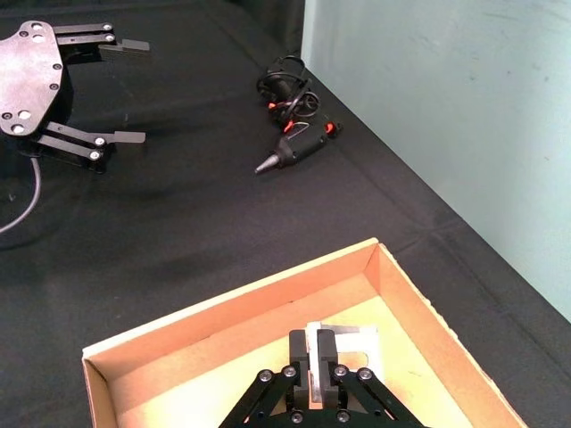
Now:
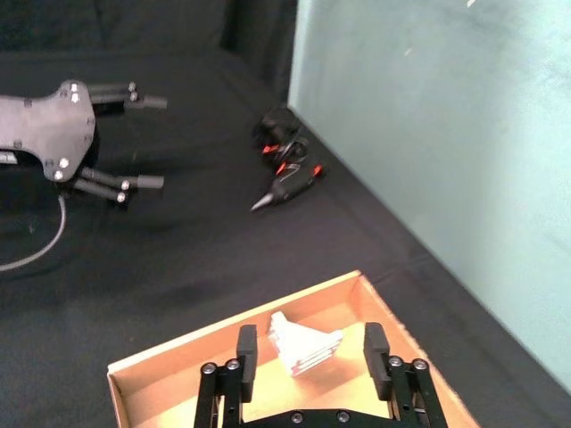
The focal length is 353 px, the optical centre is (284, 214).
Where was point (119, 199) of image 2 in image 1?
[93, 156]
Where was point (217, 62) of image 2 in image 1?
[219, 15]
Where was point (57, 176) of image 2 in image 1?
[16, 130]
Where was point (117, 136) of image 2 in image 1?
[108, 96]
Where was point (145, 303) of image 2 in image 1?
[135, 277]
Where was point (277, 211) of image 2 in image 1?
[285, 174]
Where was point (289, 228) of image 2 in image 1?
[298, 193]
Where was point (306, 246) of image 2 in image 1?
[317, 212]
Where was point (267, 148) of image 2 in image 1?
[272, 103]
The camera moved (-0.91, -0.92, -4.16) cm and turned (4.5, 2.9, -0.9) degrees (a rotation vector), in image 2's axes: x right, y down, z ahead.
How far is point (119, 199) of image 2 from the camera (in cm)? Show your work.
Same point in image 1: (93, 156)
Lens distortion: small
With the camera's turn undone = (93, 156) rotated by (-4.5, -2.9, 0.9) degrees = (72, 180)
Shift in x = 72 − 119 = -47 px
Pixels from centre = 72 − 284 = -212 px
Depth = (focal length × move right − pixels from centre × move ahead) ÷ shift = (353 × (-0.91) − (-212) × (-4.16)) ÷ (-47) = (-321.23 − 881.92) ÷ (-47) = -1203.15 ÷ (-47) = 25.6 cm
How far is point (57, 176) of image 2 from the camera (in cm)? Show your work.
Same point in image 1: (16, 130)
Lens distortion: small
With the camera's turn undone = (16, 130) rotated by (-4.5, -2.9, 0.9) degrees = (-7, 152)
Shift in x = -7 − 57 = -64 px
Pixels from centre = -7 − 284 = -291 px
Depth = (focal length × move right − pixels from centre × move ahead) ÷ shift = (353 × (-0.91) − (-291) × (-4.16)) ÷ (-64) = (-321.23 − 1210.56) ÷ (-64) = -1531.79 ÷ (-64) = 23.9 cm
